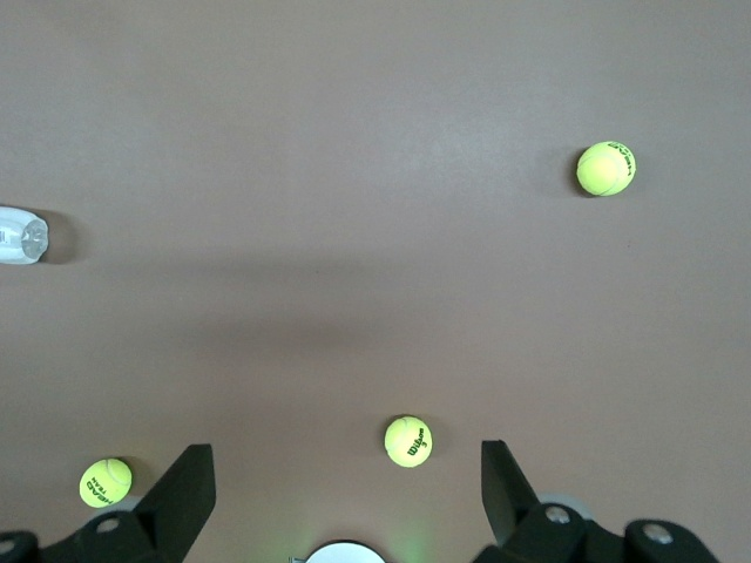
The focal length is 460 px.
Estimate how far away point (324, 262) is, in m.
0.641
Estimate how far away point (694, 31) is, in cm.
56.9
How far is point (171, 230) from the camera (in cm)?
63.8
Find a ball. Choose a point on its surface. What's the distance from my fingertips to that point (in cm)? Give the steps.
Where the fingertips would meet: pixel (348, 448), depth ≈ 16.4 cm
Ball: pixel (606, 169), depth ≈ 55.1 cm
Ahead = object depth - fingertip depth = 55.1 - 16.4 = 38.7 cm
Right of the fingertips ≈ 28.9 cm
Down from the fingertips ≈ -19.9 cm
Straight-line distance = √(ahead² + right² + down²) = √(38.7² + 28.9² + (-19.9)²) = 52.2 cm
